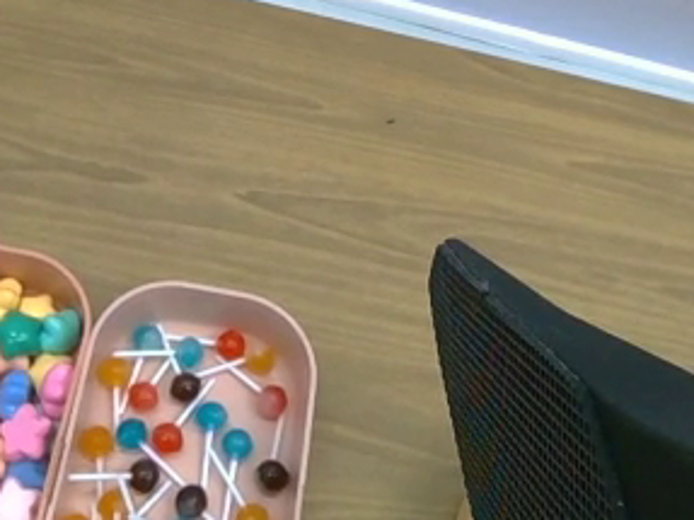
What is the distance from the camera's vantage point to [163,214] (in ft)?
1.647

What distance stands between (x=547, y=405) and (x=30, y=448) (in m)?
0.344

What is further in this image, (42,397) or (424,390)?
(424,390)

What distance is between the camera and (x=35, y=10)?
552 millimetres

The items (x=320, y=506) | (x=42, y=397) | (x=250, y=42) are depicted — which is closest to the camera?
(x=42, y=397)

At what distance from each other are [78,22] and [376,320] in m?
0.255

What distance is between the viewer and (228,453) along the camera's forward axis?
1.423 feet

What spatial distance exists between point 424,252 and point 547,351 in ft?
1.386

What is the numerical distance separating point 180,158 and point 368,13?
0.171m

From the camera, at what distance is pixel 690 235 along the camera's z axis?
56.4 cm

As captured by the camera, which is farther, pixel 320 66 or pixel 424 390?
pixel 320 66

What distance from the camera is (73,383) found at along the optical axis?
1.341 ft

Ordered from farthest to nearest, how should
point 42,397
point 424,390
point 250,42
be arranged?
point 250,42 > point 424,390 > point 42,397

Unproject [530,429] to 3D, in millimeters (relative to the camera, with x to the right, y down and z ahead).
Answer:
(19, 17, 105)

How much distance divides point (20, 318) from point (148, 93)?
16.9 cm

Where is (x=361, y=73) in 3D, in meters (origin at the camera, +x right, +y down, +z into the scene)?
(0.009, -0.114, 0.577)

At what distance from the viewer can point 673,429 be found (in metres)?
0.081

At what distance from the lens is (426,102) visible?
57.5cm

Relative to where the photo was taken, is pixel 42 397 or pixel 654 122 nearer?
pixel 42 397

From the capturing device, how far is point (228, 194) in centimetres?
51.6

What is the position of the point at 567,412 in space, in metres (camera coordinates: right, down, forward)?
(0.020, 0.014, 0.094)

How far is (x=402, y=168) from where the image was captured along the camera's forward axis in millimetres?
547
